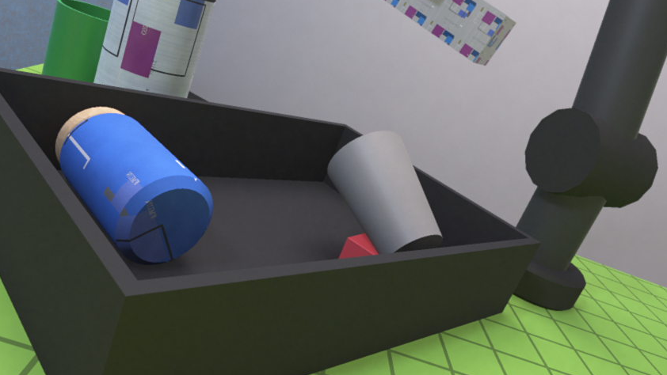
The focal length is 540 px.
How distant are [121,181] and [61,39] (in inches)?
12.54

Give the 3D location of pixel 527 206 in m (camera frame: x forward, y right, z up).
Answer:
(0.572, 0.204, -0.020)

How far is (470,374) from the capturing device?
1.252 feet

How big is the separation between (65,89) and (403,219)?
0.268m

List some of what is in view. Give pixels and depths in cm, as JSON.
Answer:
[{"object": "cup", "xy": [385, 193], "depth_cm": 41.9}, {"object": "jar", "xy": [133, 186], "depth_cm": 32.2}, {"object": "box", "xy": [451, 17], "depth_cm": 77.1}]

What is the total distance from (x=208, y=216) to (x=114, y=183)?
2.42 inches

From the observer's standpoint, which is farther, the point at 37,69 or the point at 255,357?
the point at 37,69

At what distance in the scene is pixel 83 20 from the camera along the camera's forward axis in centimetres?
55.3

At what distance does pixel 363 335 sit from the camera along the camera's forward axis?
0.337 metres

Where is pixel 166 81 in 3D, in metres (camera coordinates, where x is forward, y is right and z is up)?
(0.508, -0.157, 0.099)

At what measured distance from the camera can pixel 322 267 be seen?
277 mm

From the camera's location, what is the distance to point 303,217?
0.522 metres

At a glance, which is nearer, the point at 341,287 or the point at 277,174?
the point at 341,287

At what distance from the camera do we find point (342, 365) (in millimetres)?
335

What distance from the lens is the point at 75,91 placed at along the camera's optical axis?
0.402m

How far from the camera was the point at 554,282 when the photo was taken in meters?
0.533

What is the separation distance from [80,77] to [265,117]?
8.26 inches

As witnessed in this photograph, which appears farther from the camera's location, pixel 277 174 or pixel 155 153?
pixel 277 174
